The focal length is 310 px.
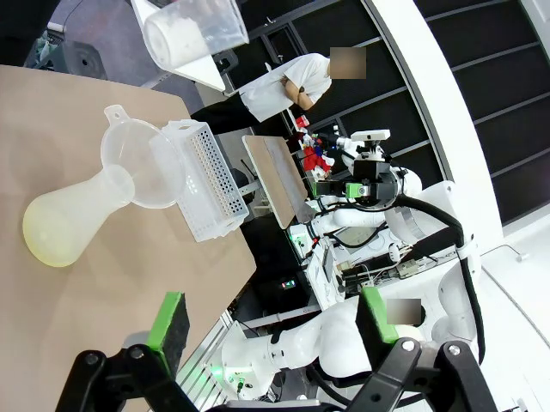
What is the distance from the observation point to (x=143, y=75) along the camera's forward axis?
8.205 feet

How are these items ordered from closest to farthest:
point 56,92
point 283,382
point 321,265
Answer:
point 56,92 → point 321,265 → point 283,382

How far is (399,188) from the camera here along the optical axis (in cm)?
59.1

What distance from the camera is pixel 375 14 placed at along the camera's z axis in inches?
155.33

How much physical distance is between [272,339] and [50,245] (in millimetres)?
620

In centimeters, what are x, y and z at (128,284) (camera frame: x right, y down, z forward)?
(-23.9, 11.9, 46.2)

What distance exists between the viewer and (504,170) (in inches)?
165.79

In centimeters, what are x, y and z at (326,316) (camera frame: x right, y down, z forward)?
(14.0, 27.8, 79.1)

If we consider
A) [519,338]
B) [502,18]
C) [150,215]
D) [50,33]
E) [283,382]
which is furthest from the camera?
[502,18]

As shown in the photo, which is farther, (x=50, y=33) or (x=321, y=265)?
(x=321, y=265)

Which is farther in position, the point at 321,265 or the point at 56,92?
the point at 321,265

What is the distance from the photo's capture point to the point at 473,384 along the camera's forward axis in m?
0.08

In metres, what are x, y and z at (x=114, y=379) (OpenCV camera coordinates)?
(-0.054, 0.056, 0.084)

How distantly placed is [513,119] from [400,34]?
2384 mm

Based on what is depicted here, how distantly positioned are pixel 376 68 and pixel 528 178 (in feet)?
10.92

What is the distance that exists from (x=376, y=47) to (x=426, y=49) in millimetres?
793

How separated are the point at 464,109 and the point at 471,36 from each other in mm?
1278

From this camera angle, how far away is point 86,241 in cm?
35.4

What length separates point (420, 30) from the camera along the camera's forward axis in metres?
3.84

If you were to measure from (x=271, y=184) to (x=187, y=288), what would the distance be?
133.8 centimetres

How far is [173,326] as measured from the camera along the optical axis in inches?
4.56

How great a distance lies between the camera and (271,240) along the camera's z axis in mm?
2009
